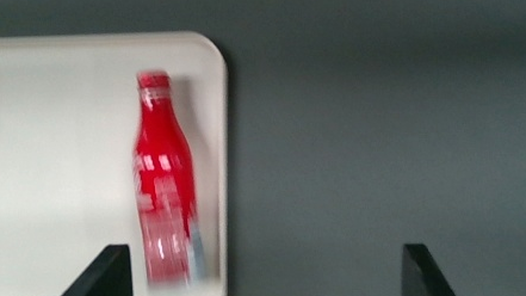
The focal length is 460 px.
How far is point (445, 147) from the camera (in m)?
0.410
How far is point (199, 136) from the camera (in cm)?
43.5
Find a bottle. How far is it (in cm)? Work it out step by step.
Position in the image: (164, 178)
Opposite edges: (150, 72), (177, 283)
Span in pixels = sqrt((177 - 150)^2 + (283 - 72)^2) = 213 px
Physical span ≈ 18.6 cm
Distance from the camera = focal length * physical span / span in pixels = 460 * 18.6 / 213 = 40.2 cm
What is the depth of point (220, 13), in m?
0.441
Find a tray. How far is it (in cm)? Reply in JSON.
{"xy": [37, 115], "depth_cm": 45.1}
